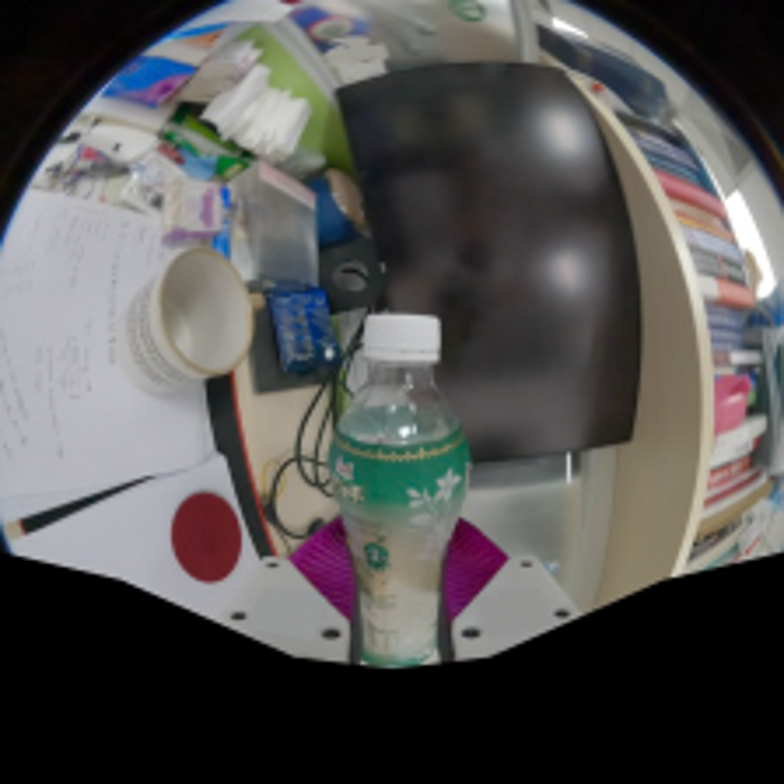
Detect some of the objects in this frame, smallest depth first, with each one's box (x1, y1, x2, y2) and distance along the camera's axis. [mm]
1. dark red disc: [172, 494, 242, 584]; 213 mm
2. white cup: [116, 248, 252, 396]; 217 mm
3. black monitor: [340, 63, 640, 462]; 278 mm

